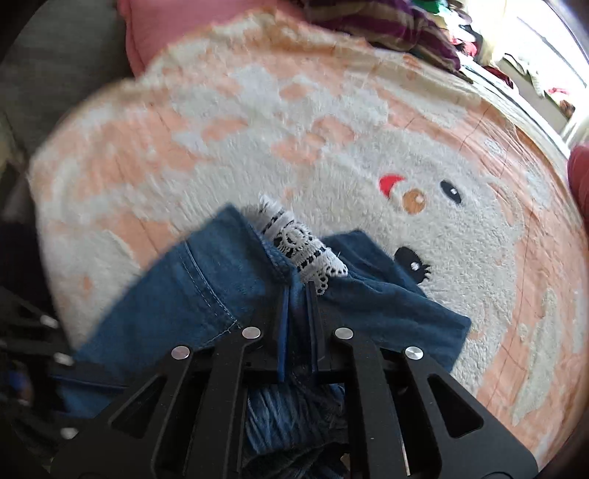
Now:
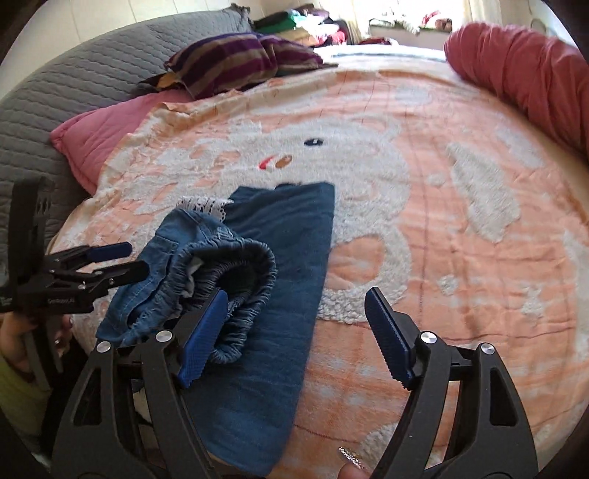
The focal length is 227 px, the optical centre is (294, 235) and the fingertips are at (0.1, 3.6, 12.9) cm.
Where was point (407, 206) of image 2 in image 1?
[493, 361]
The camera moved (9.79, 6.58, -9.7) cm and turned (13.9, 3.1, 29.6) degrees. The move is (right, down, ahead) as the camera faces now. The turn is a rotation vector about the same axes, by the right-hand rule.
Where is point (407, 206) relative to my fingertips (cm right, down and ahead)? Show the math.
Match in image 1: (493, 361)
Lens distortion: too large to triangulate
Depth by eye ~ 20.5 cm
Right of the camera ~ 11.3 cm
Down from the camera ~ -2.9 cm
Offset = (right, down, depth) - fingertips = (11.3, -2.9, 20.5) - (0.1, 3.6, 12.9) = (11.2, -6.5, 7.6) cm
Would the fingertips close on that exact spot? no
